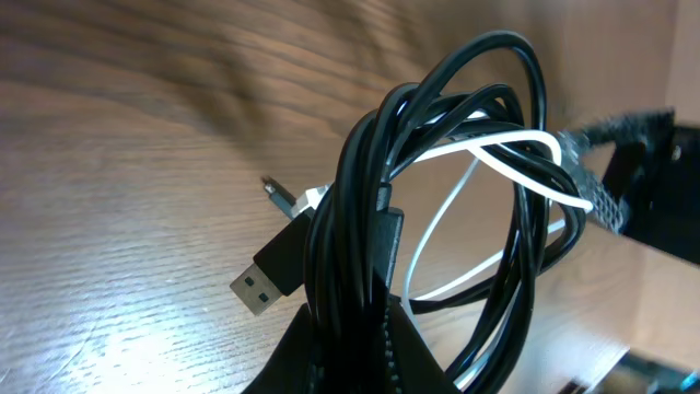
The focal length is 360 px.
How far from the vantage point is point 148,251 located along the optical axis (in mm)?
169

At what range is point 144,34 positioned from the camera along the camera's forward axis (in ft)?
0.518

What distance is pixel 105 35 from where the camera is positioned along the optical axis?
0.489 feet

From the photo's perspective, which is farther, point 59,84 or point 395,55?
point 395,55

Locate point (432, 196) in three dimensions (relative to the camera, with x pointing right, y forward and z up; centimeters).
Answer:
(6.7, 29.9, 0.1)

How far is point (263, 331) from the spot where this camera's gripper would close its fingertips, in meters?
0.138

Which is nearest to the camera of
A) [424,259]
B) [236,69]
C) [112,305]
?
[112,305]

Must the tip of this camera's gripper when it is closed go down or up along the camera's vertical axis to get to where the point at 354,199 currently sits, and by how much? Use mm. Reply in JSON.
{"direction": "up", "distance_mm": 33}

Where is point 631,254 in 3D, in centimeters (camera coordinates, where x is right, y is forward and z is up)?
(57.9, 72.9, -11.8)

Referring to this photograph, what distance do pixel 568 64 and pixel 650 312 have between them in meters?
0.691

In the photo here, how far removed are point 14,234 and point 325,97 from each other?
16.2cm

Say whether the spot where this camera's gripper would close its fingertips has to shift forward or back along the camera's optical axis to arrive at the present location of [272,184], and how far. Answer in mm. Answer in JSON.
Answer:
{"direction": "forward", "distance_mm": 111}

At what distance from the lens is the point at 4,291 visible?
0.139 m

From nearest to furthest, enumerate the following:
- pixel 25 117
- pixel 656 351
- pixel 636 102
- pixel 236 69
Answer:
pixel 25 117
pixel 236 69
pixel 636 102
pixel 656 351

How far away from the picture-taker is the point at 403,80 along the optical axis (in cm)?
26.2

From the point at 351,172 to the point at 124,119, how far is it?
0.128 metres

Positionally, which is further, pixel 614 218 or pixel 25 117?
pixel 614 218

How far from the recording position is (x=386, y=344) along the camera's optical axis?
73mm

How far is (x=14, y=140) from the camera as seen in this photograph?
0.445 ft

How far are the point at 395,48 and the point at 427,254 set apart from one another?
0.166m

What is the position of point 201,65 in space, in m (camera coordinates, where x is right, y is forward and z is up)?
(-0.074, 0.174, 0.065)

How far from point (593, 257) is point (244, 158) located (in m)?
0.608

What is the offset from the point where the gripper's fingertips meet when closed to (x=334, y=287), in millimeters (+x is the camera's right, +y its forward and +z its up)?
(-3, -15, 14)

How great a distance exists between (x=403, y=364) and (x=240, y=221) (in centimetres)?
15.2

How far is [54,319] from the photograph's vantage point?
0.491 ft

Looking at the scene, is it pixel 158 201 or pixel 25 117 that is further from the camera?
pixel 158 201

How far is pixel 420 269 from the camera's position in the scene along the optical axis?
0.986 ft
